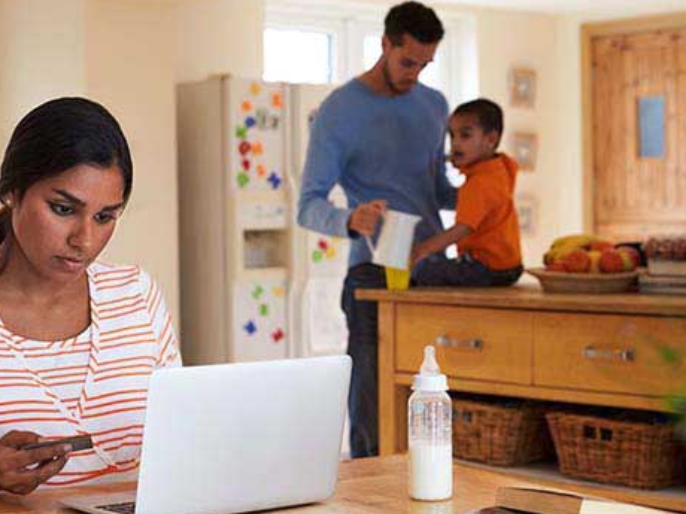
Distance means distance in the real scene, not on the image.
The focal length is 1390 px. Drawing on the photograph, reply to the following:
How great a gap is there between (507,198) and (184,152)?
262 centimetres

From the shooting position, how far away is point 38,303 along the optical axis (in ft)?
7.29

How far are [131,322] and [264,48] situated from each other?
16.3ft

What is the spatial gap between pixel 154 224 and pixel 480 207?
7.32 ft

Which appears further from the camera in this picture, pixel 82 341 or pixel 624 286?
pixel 624 286

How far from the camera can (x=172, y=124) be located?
5.95 metres

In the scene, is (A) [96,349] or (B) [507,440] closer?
(A) [96,349]

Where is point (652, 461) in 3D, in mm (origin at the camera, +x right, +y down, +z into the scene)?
(723, 478, 3299)

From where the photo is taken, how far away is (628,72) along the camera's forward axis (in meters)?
8.84

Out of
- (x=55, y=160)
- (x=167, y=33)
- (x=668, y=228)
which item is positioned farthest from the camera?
(x=668, y=228)

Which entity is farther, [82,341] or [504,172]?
[504,172]

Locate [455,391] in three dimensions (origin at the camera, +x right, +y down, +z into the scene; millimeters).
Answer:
(307, 366, 3825)

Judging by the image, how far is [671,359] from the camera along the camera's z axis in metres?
0.50

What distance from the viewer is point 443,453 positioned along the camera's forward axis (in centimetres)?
197

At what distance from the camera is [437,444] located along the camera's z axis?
1.97m

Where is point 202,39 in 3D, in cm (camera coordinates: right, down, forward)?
(-67, -103, 658)

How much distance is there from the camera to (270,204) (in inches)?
248

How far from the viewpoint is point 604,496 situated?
3.34 m

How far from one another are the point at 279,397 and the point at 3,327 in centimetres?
56

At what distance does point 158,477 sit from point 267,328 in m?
4.53

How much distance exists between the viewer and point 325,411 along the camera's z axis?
1.91 m

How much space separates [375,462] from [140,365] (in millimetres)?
412

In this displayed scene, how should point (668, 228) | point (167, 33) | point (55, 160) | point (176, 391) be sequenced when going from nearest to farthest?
point (176, 391), point (55, 160), point (167, 33), point (668, 228)
